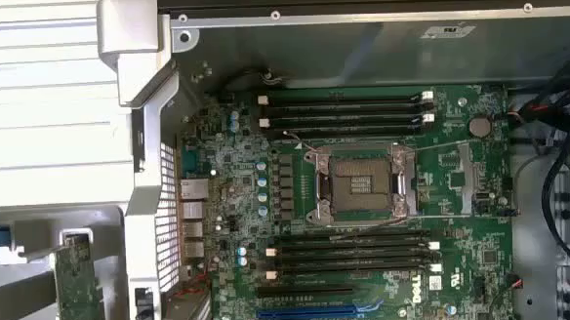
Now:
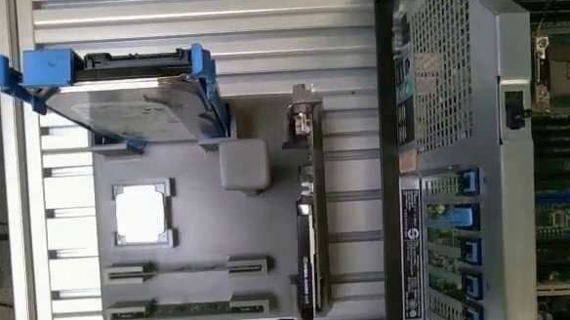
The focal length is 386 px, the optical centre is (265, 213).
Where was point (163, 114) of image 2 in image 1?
out of view
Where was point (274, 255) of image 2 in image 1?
out of view
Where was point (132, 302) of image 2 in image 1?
out of view
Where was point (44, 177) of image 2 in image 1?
out of view
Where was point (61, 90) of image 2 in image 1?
out of view
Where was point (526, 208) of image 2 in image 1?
out of view
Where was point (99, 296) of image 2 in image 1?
out of view
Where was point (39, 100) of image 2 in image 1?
out of view
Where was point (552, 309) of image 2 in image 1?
out of view
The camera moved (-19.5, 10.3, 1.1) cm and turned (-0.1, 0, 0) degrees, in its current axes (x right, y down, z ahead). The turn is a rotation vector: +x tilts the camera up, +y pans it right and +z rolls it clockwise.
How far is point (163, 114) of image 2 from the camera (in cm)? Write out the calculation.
Same point in image 1: out of view, so can't triangulate
Depth ~ 26.7 cm
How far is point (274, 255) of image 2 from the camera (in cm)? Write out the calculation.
Same point in image 1: out of view, so can't triangulate
Depth ~ 35.9 cm
